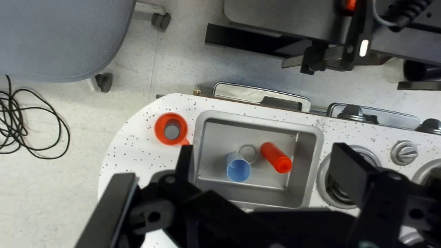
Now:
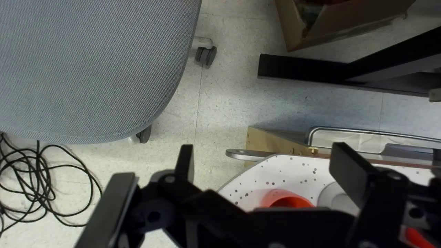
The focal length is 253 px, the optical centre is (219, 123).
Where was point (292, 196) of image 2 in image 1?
[173, 113]
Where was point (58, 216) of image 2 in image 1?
[30, 150]
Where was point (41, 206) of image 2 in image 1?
[15, 140]
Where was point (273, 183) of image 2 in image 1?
[169, 109]
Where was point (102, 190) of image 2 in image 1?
[69, 130]
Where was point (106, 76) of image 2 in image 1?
[66, 33]
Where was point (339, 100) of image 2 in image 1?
[270, 68]
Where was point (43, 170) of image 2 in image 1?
[15, 110]
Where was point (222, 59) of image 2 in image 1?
[176, 25]
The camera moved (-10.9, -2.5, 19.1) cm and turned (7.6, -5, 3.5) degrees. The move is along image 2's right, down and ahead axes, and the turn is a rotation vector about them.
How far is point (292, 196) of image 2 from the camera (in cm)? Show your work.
Match in image 1: (173, 113)
Lens distortion: small
With the camera's turn undone = (173, 113) rotated by (-7.6, 5, -3.5) degrees = (196, 149)
Disparity in x = 196 − 292 = -96 px
Pixels from centre = 196 − 219 = -23 px
Depth = (focal length × move right − pixels from centre × move ahead) ÷ disparity = (253 × (-10.9) − (-23) × 19.1) ÷ (-96) = (-2757.7 − (-439.3)) ÷ (-96) = -2318.4 ÷ (-96) = 24.2 cm
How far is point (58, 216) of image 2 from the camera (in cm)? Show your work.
Match in image 1: (30, 150)
Lens distortion: small
With the camera's turn undone = (30, 150) rotated by (-7.6, 5, -3.5) degrees = (61, 193)
Disparity in y = 193 − 216 = -23 px
Pixels from centre = 193 − 123 = 70 px
Depth = (focal length × move down − pixels from centre × move ahead) ÷ disparity = (253 × (-2.5) − 70 × 19.1) ÷ (-23) = (-632.5 − 1337) ÷ (-23) = -1969.5 ÷ (-23) = 85.6 cm
